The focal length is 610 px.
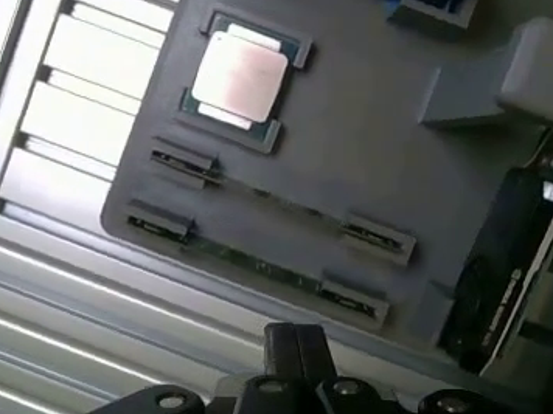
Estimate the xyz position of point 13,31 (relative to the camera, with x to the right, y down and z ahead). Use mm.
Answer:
(-149, -100, 333)

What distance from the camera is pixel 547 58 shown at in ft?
0.622

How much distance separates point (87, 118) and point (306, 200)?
0.430ft

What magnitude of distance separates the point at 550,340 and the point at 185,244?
20.9 centimetres

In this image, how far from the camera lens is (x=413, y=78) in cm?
32.6

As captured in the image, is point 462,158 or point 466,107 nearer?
point 466,107

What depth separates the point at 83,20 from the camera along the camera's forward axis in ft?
1.097

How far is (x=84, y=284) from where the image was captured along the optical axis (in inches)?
13.72

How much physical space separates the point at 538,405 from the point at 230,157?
0.719ft

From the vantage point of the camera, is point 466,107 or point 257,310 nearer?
point 466,107

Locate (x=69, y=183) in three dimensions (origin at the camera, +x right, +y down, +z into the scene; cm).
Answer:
(-11.8, -1.3, 34.2)

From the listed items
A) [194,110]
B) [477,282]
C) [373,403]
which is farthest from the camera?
[194,110]

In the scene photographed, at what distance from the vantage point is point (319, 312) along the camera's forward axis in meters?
0.342

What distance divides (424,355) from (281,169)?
5.18 inches

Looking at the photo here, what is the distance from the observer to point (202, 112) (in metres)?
0.317

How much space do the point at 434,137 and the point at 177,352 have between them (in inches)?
7.35

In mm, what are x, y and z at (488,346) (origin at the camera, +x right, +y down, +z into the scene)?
(89, 59, 266)

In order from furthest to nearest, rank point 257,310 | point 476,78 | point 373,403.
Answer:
point 257,310 → point 476,78 → point 373,403

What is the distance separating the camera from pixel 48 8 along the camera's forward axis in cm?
33.1

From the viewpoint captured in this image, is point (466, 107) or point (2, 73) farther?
point (2, 73)

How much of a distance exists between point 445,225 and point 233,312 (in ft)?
0.411

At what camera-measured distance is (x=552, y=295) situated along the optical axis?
34.8cm

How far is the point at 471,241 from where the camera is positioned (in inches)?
13.13
